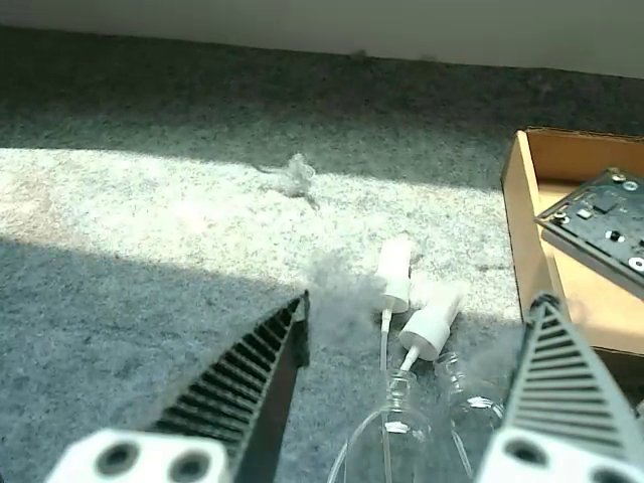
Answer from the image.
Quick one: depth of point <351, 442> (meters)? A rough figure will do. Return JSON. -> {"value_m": 0.22}
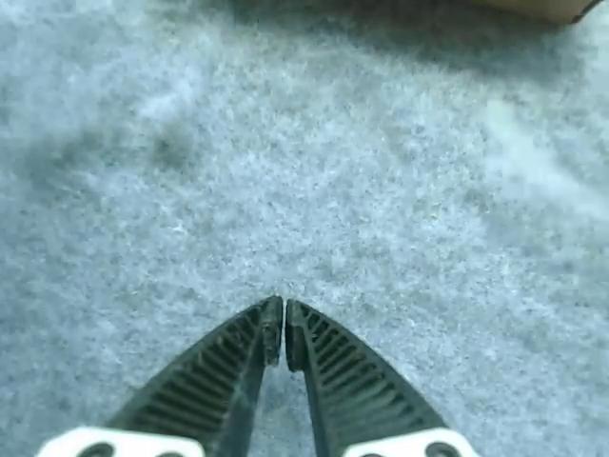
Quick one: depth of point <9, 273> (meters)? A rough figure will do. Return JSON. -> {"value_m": 0.13}
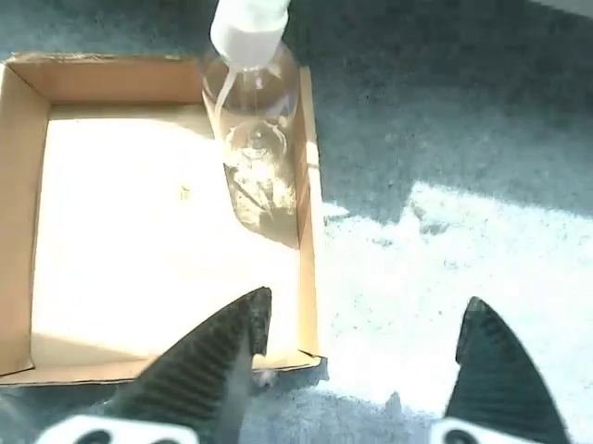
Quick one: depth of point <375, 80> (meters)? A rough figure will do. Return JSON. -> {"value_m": 0.27}
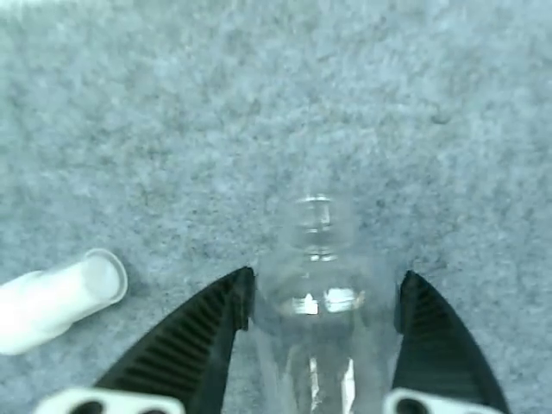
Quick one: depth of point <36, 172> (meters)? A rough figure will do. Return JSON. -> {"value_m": 0.12}
